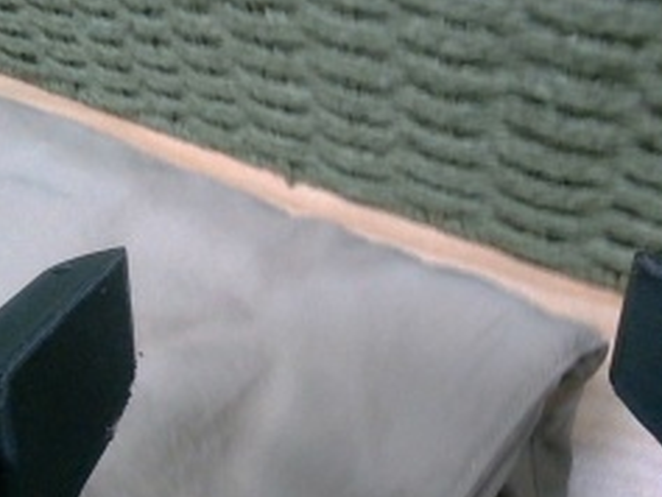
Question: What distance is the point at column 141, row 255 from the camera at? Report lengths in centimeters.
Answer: 18.0 centimeters

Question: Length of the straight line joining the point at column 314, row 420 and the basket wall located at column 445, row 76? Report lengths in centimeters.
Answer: 8.8 centimeters

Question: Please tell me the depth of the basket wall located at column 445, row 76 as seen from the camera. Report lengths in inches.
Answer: 5.8 inches

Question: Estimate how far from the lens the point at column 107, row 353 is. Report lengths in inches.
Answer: 3.3 inches

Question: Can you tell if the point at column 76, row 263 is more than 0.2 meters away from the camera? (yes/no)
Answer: no

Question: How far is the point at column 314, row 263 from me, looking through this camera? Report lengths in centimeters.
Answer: 17.9 centimeters

